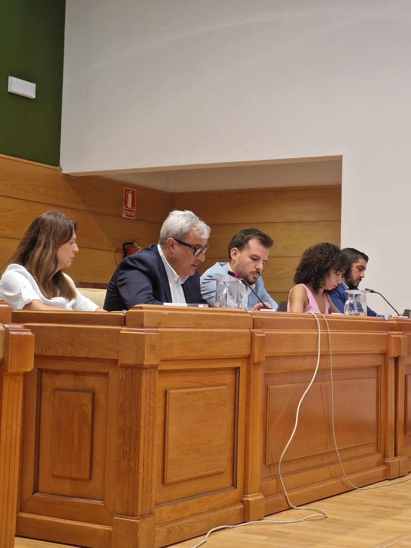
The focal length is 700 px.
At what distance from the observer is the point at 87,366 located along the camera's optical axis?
1.97m

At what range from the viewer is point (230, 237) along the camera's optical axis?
21.9 ft

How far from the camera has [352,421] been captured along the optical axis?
2830 millimetres

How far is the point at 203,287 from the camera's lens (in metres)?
3.51

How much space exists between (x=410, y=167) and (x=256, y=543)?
124 inches

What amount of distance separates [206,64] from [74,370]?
3.78 m

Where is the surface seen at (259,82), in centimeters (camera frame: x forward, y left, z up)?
(503, -39, 139)

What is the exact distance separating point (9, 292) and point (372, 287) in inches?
108

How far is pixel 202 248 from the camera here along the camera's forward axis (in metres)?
2.83

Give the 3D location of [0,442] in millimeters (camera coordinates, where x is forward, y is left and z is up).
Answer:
(1455, 428, -353)

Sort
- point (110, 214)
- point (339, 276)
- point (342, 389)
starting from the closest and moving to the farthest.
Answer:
1. point (342, 389)
2. point (339, 276)
3. point (110, 214)

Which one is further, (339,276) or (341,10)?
(341,10)

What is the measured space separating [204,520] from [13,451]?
0.79 m

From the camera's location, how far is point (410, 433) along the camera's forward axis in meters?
3.32

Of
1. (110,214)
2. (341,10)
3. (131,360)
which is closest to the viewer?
(131,360)

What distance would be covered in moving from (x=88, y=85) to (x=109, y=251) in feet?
4.77

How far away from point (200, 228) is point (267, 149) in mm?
2323

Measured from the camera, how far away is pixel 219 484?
2.15 metres

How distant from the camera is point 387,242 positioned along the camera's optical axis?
15.0 feet

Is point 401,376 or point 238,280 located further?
point 401,376

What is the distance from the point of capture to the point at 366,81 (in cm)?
468

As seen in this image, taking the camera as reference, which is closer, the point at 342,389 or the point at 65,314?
the point at 65,314

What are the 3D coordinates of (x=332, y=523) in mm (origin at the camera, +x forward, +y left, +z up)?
(2254, -411, -808)
